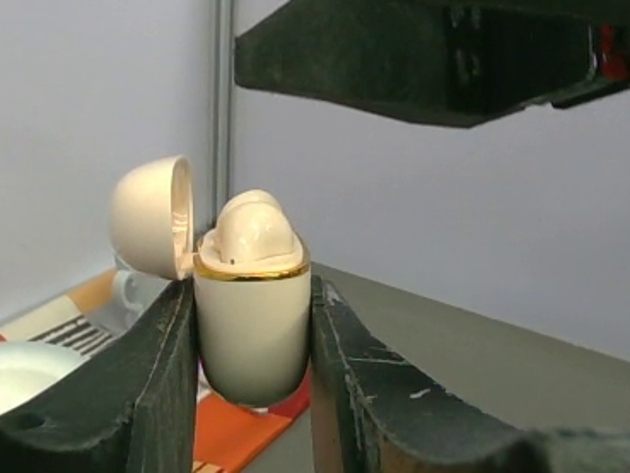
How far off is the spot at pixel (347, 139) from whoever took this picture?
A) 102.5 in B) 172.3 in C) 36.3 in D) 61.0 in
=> C
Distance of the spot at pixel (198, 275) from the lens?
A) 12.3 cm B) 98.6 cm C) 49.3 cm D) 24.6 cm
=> A
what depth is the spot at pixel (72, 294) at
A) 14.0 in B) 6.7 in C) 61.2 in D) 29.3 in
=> D
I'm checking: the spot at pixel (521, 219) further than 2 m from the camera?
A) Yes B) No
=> B
